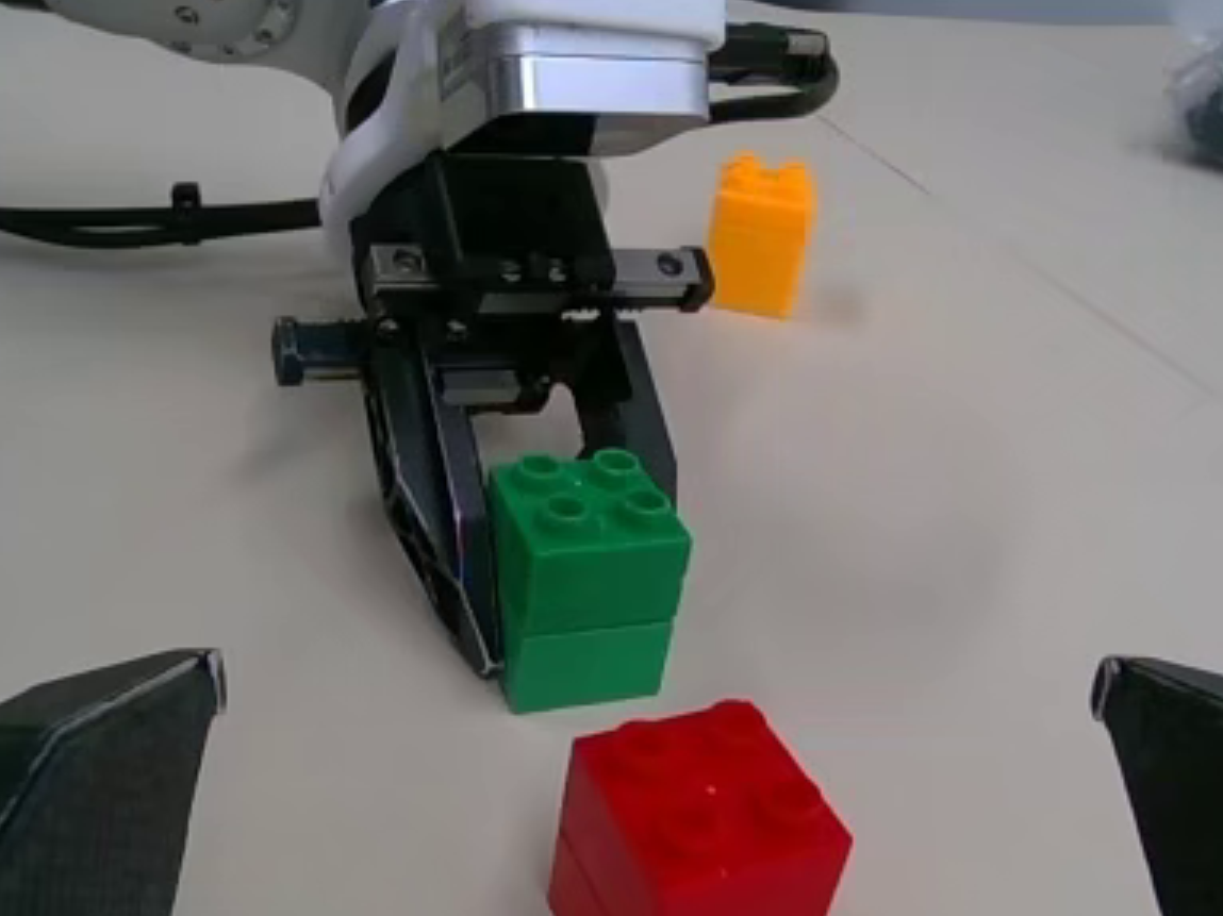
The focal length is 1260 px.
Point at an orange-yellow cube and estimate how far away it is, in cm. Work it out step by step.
Pixel: (767, 205)
Opposite edges: (745, 312), (772, 171)
Size in pixels = √((772 − 745)² + (312 − 171)²) = 144 px
Real size ≈ 4.4 cm
Depth = focal length × real size / size in pixels = 1260 × 4.4 / 144 = 38.5 cm
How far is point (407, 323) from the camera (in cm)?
25.8
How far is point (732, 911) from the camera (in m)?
0.172
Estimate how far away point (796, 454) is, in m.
0.328
